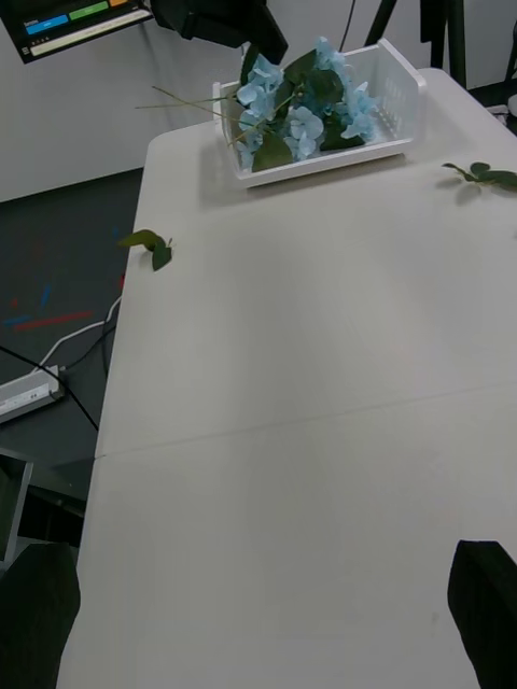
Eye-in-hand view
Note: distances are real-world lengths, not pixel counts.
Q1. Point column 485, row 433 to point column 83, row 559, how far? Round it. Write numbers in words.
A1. forty-four centimetres

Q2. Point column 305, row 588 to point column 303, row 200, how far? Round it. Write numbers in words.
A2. sixty-two centimetres

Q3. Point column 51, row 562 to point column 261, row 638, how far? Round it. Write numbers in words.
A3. thirty-four centimetres

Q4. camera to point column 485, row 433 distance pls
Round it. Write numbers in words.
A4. forty-three centimetres

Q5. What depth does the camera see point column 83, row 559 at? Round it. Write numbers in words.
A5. forty-three centimetres

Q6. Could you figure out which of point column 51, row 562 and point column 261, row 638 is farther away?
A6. point column 261, row 638

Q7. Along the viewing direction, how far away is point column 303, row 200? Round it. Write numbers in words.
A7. seventy-six centimetres

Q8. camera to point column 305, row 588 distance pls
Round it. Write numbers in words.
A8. thirty-eight centimetres

